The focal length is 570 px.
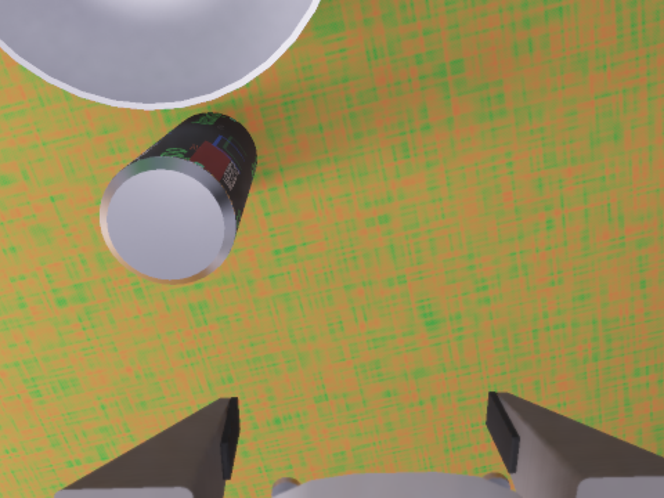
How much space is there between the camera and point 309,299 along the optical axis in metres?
0.38

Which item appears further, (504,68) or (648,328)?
(648,328)

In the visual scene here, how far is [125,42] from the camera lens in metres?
0.31

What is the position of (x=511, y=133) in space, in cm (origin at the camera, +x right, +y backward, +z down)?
(10.9, -35.0, -7.0)

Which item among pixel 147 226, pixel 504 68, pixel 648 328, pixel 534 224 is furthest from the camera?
pixel 648 328

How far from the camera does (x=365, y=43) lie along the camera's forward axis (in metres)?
0.33

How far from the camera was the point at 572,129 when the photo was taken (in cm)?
35.2

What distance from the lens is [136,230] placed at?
0.722 ft

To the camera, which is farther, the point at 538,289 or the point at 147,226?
the point at 538,289

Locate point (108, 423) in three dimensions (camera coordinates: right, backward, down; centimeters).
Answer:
(-16.1, -41.0, 12.6)

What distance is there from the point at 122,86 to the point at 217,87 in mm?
51

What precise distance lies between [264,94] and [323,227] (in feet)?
0.29

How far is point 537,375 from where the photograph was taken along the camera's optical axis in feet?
1.36

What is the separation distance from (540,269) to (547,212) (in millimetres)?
40

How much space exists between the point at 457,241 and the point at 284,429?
18.6 centimetres

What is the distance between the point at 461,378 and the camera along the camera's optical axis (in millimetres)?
412

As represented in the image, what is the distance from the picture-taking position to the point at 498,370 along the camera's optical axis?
0.41 meters
